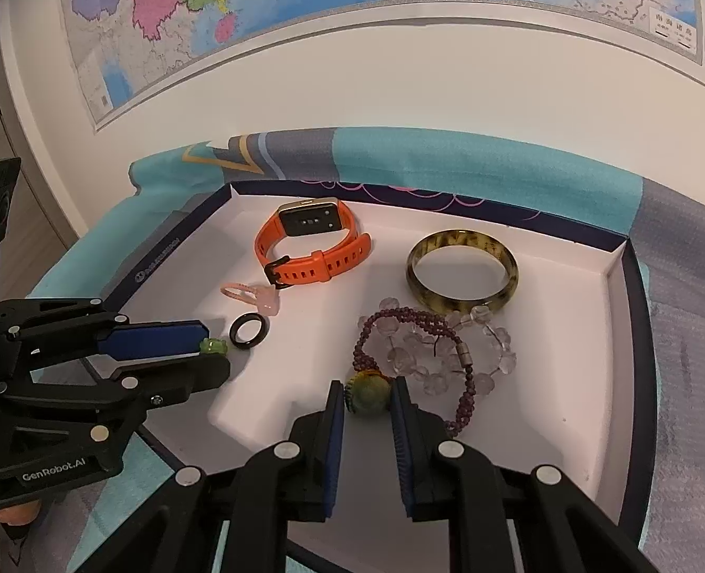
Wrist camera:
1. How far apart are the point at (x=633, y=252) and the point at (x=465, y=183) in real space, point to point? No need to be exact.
136mm
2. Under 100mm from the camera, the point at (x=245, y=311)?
Nope
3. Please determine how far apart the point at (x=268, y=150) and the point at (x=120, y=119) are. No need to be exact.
395mm
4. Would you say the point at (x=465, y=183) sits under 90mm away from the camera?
Nope
